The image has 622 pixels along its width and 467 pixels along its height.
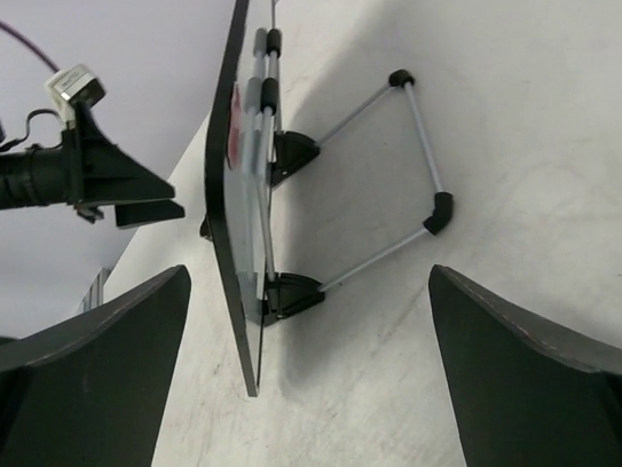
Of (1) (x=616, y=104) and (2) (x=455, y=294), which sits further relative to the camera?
(1) (x=616, y=104)

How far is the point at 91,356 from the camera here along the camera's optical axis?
85 millimetres

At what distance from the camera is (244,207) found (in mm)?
181

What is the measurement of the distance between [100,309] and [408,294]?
7.31 inches

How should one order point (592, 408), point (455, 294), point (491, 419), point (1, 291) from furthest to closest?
1. point (1, 291)
2. point (455, 294)
3. point (491, 419)
4. point (592, 408)

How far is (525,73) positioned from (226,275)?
0.21 meters

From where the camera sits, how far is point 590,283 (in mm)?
184

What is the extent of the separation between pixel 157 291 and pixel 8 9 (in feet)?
2.38

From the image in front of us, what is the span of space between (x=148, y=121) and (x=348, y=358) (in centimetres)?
63.8

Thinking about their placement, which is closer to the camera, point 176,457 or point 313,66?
point 176,457

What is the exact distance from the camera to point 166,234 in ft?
2.11

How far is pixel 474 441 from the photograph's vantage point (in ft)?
0.36

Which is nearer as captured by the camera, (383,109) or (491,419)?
(491,419)

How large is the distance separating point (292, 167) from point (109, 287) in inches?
19.80

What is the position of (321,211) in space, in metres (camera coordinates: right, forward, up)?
(0.008, 0.358, 0.018)

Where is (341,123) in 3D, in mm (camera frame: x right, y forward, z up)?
(27, 386, 96)

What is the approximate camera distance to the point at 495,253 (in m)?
0.22

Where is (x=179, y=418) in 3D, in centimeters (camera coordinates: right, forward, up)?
(-11.7, 39.6, -16.4)

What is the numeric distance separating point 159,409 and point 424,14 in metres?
0.36

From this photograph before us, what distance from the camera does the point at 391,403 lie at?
0.23 meters

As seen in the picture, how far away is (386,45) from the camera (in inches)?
15.40

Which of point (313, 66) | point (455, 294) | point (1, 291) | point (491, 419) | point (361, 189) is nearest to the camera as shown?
point (491, 419)

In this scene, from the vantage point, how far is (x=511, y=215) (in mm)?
225
